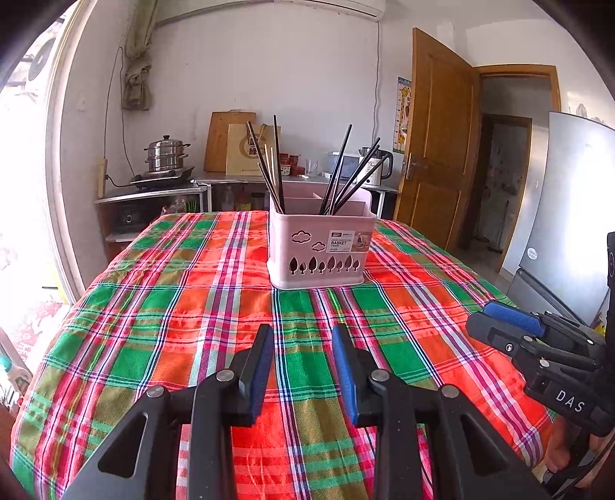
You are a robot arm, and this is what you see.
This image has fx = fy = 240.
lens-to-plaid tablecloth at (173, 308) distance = 26.3 cm.
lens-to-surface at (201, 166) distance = 142.2 cm.
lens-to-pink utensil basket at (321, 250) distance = 32.4 cm.
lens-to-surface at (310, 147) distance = 151.7 cm.
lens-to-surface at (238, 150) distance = 120.0 cm.
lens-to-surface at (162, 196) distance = 114.9 cm.
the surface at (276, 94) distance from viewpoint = 129.6 cm.
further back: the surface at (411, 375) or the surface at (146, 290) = The surface at (146, 290).
